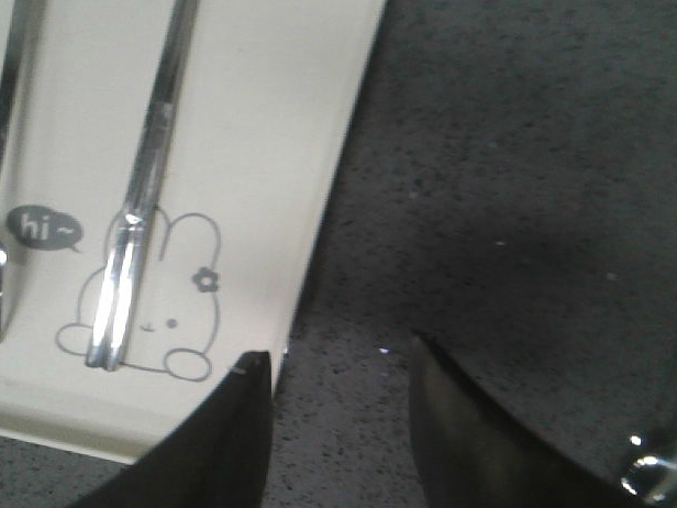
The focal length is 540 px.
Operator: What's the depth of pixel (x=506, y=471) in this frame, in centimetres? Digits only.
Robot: 7.2
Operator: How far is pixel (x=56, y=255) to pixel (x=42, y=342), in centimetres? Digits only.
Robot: 3.8
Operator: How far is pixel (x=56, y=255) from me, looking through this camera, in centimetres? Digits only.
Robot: 23.2
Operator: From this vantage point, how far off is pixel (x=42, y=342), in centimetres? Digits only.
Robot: 23.6
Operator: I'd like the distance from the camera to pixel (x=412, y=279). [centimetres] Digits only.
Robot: 24.1
